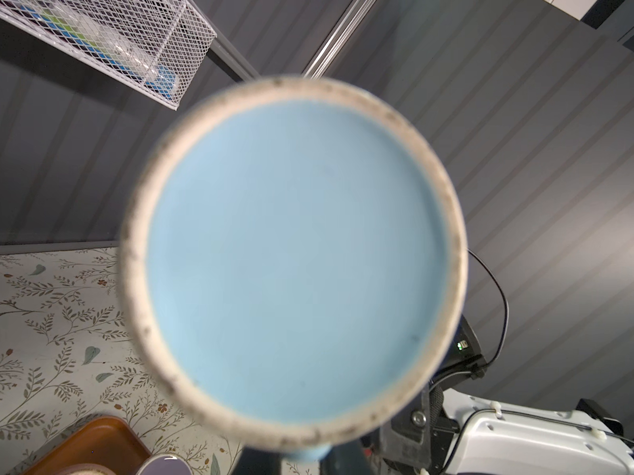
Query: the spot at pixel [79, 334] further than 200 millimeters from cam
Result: Yes.
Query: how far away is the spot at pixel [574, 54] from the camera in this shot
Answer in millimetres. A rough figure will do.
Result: 553
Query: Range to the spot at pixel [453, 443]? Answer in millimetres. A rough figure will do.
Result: 74
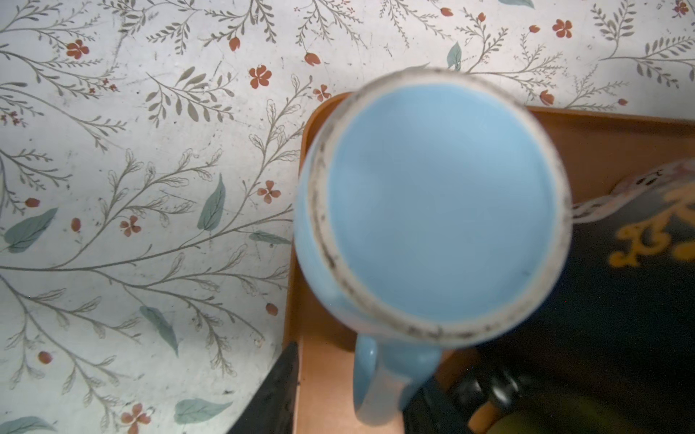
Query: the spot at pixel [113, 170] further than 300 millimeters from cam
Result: No.
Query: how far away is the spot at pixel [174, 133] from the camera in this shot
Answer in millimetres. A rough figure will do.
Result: 164
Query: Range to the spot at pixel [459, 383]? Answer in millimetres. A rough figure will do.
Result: 132
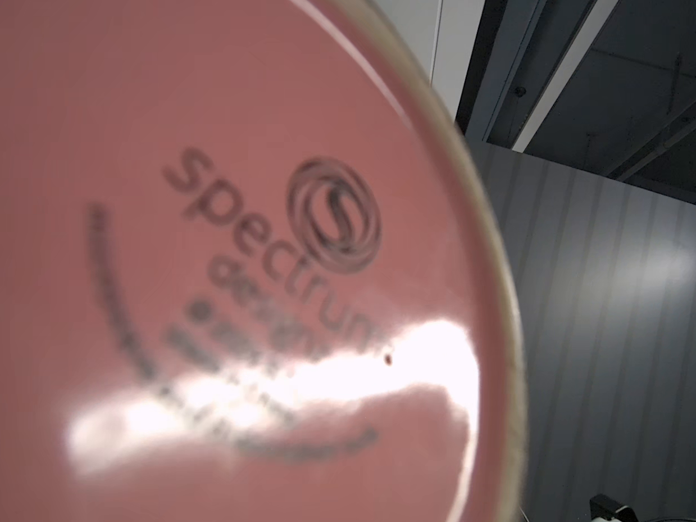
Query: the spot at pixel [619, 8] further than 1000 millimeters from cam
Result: Yes.
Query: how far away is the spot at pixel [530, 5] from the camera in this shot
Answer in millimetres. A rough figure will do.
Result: 2183
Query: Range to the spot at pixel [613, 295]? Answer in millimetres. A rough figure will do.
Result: 674
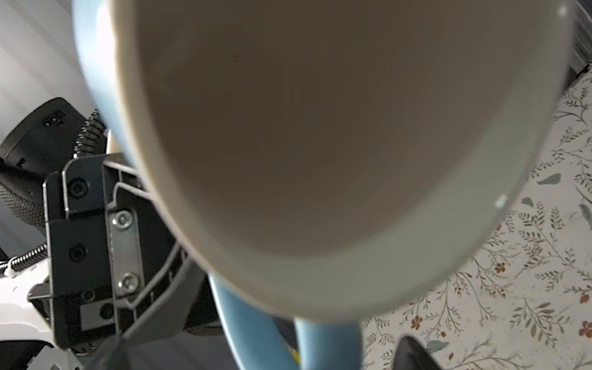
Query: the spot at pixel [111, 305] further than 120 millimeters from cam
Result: Yes.
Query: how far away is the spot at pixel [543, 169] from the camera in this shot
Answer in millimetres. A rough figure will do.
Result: 627
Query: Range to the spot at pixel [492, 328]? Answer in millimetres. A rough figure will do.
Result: 530
